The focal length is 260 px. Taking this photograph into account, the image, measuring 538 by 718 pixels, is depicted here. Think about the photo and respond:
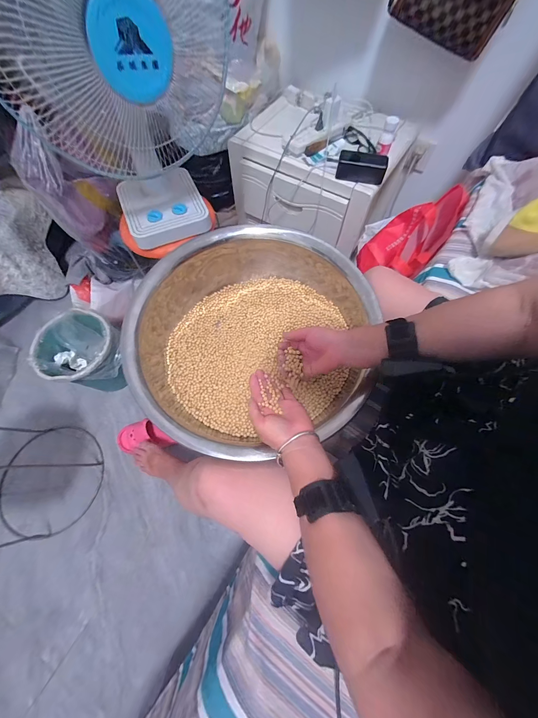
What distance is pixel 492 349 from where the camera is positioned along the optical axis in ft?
0.994

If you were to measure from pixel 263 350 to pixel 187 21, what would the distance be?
103.3 cm

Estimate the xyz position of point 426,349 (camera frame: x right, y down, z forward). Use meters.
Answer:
(0.209, -0.013, 0.338)

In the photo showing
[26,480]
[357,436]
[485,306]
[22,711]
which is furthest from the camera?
[26,480]

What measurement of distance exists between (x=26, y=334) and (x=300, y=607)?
1447mm

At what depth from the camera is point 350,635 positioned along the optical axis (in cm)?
20.9

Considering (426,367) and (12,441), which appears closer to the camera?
(426,367)

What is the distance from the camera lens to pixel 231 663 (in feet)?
1.102

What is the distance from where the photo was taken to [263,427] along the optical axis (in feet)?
1.213

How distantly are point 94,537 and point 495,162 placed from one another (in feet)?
5.303

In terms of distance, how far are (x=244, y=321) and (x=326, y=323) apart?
186mm

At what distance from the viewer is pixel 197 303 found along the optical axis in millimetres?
617

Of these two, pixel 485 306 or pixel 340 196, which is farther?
pixel 340 196

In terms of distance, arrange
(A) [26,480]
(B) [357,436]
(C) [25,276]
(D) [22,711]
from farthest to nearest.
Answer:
(C) [25,276] > (A) [26,480] > (D) [22,711] > (B) [357,436]

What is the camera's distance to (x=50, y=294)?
1173mm

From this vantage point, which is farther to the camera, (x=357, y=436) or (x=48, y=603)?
(x=48, y=603)

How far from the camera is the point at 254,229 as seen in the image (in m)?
0.560

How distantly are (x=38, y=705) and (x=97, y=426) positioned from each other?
2.391 feet

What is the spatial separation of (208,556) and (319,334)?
80.6cm

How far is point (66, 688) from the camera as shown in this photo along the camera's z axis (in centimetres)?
69.4

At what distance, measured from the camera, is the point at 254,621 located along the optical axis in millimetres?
354

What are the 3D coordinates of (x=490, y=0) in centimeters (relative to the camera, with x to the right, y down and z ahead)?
(48.1, -77.7, 55.4)

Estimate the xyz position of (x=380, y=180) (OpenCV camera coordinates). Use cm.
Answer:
(31.4, -50.0, 71.7)
